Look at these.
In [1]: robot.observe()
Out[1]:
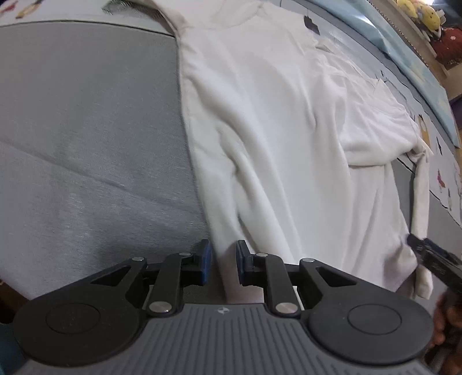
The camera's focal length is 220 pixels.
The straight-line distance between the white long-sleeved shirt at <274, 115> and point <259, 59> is 3.6 in.
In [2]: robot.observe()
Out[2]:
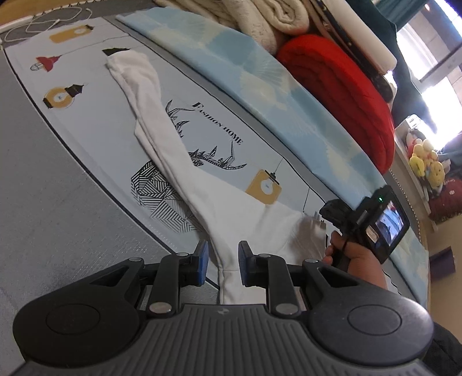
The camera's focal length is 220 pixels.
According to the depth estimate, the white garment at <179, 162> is 12.1 in from the camera.
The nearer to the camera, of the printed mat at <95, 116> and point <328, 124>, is the printed mat at <95, 116>.
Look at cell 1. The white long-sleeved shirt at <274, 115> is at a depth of 8.5 in.
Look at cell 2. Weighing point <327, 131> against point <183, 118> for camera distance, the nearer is point <183, 118>.
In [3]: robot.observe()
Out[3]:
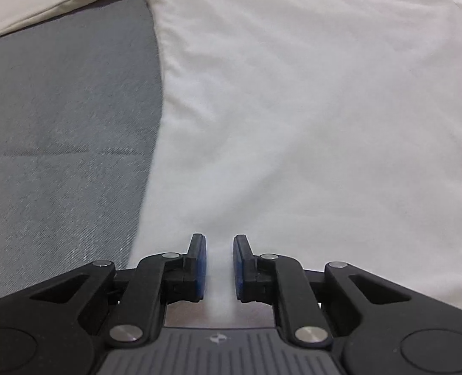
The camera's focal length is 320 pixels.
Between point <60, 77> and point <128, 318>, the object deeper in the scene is point <60, 77>.
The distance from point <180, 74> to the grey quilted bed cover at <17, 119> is 5.6 in.
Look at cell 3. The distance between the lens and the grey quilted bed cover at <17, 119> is 8.4 in.
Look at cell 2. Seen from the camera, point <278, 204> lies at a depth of 15.5 in.
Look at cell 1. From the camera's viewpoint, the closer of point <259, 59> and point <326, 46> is point <259, 59>.
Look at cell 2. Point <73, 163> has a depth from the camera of 9.3 in.
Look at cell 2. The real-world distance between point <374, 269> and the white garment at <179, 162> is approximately 12.5 in.
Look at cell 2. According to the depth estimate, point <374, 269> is 8.9 in from the camera.
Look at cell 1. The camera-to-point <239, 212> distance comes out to 6.9 in.
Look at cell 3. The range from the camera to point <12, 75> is 9.1 in.
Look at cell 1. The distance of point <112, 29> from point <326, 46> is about 14.2 in.
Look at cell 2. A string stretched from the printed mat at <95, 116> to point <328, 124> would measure 24.1 in.
